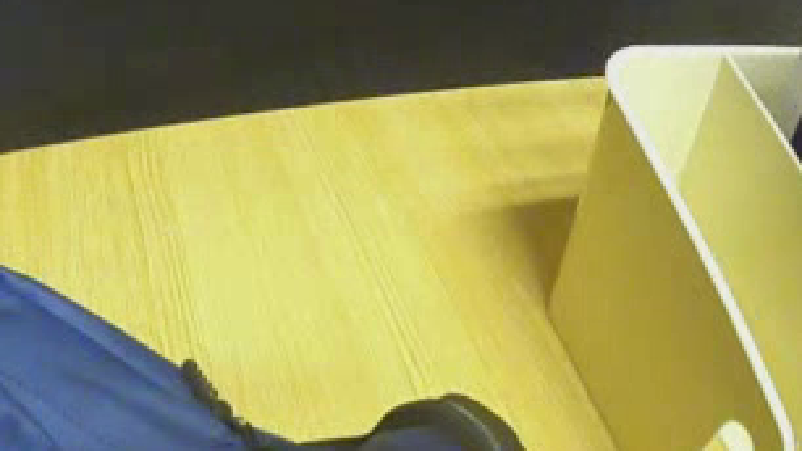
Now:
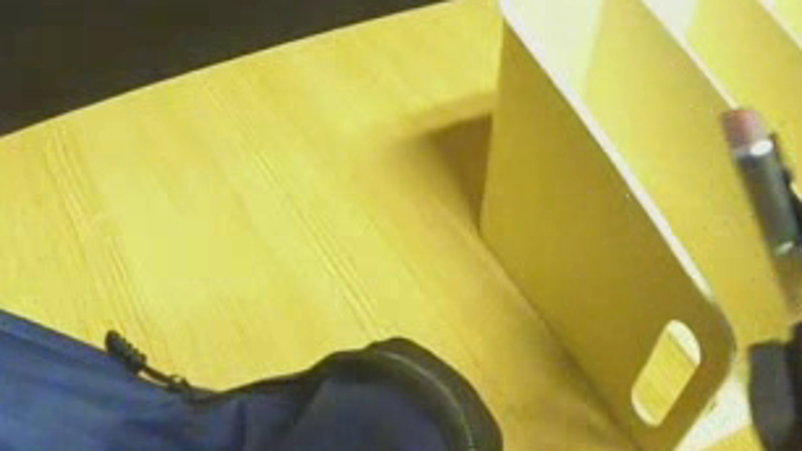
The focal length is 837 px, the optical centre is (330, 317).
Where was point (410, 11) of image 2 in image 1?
[513, 83]
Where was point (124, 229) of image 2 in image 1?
[193, 252]
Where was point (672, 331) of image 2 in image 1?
[726, 433]
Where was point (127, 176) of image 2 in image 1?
[207, 198]
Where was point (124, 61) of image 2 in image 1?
[227, 84]
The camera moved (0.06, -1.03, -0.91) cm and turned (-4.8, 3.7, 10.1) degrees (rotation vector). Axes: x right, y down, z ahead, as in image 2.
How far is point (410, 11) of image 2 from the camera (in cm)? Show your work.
In image 1: (513, 83)
Lens distortion: too large to triangulate
Estimated depth: about 66.2 cm
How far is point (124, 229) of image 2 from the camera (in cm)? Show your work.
In image 1: (193, 252)
Lens distortion: too large to triangulate
Estimated depth: about 55.1 cm
